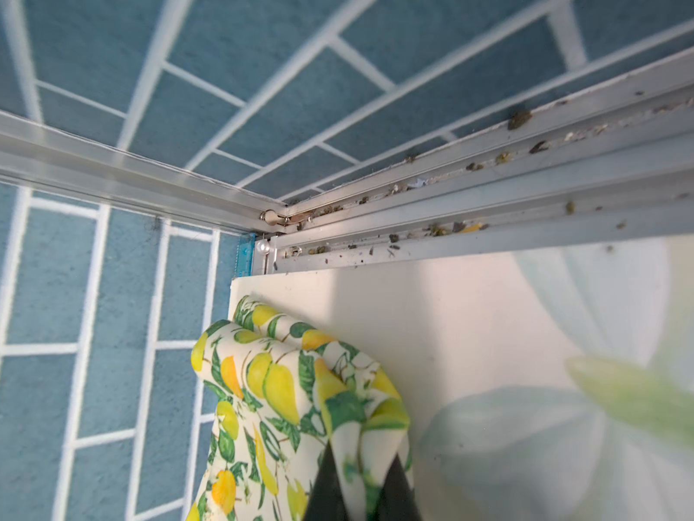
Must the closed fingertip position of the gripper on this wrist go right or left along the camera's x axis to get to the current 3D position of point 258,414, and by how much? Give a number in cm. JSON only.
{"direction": "left", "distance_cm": 4.5}

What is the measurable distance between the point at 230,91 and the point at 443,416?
169 millimetres

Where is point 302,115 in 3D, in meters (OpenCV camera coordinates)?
(-0.024, -0.076, 0.169)

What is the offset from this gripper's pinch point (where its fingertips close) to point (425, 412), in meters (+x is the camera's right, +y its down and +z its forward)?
(0.028, 0.000, 0.017)

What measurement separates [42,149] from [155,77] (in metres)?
0.114

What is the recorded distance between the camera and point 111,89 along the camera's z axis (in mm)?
160

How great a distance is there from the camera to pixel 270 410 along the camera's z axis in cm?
12.6

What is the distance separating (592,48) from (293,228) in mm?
216

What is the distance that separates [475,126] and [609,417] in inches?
5.46

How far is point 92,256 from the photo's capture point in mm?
224

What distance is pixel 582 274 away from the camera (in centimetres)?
8.1

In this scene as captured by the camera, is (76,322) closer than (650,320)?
No

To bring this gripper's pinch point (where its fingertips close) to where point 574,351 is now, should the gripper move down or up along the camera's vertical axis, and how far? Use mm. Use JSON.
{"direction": "up", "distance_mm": 30}

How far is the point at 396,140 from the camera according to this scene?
0.594 feet

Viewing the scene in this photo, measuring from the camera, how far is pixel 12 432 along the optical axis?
190 millimetres

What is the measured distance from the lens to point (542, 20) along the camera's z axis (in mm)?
102

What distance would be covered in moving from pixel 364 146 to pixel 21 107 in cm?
20.0

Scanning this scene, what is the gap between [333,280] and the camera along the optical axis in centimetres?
16.4

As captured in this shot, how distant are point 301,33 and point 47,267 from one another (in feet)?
0.741

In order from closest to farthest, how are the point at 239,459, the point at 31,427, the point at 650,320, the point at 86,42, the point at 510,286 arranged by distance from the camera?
1. the point at 650,320
2. the point at 510,286
3. the point at 86,42
4. the point at 239,459
5. the point at 31,427

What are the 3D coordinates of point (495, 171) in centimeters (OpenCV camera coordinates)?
(7.7, -4.2, 14.9)

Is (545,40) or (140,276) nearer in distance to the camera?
(545,40)

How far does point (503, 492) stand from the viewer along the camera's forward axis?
0.086 metres

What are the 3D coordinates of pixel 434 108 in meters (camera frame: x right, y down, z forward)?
(0.045, -0.072, 0.151)

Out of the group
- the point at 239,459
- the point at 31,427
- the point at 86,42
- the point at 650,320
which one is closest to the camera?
the point at 650,320

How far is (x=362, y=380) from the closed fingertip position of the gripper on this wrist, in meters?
0.017
